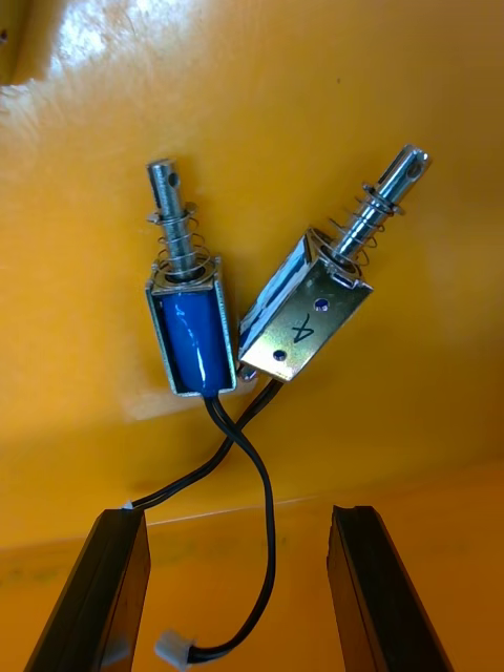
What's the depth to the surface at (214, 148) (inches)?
3 in.

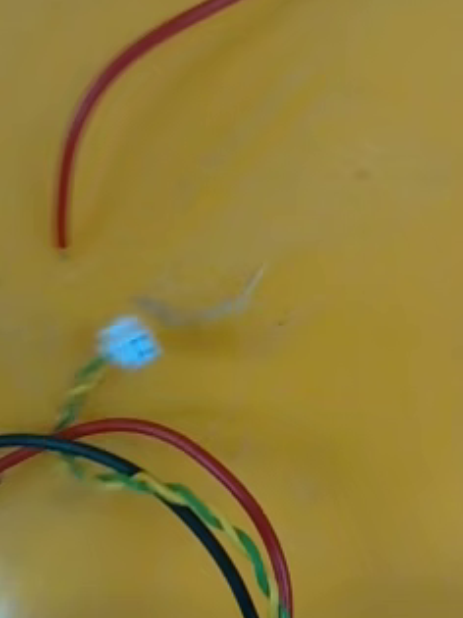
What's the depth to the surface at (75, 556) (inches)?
5 in.

